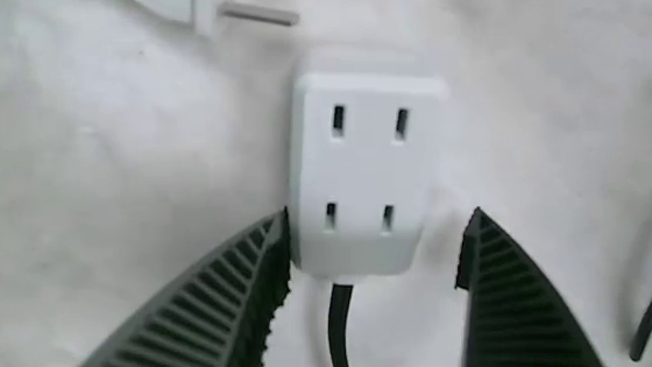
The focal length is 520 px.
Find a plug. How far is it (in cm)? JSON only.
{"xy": [366, 111], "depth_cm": 9.9}
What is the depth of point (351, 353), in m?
0.15
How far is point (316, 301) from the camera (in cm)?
14.5
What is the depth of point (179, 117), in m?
0.12
